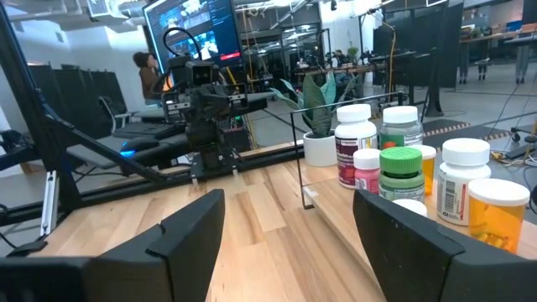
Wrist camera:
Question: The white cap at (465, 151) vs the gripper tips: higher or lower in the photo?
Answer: In the photo, the white cap at (465, 151) appears higher than the gripper tips.

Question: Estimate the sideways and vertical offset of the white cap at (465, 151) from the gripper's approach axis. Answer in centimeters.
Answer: Shift 20.4 centimeters right and 4.7 centimeters down.

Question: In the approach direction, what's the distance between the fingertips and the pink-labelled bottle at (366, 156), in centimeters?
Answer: About 24.9 centimeters along the axis.

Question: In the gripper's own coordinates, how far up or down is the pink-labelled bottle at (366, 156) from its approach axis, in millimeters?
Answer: Go 80 millimeters down.

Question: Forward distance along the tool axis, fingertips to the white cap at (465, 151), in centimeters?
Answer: The white cap at (465, 151) is 18.0 centimeters ahead.

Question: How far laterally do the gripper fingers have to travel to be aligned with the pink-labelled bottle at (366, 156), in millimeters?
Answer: My estimate is 123 millimeters right.

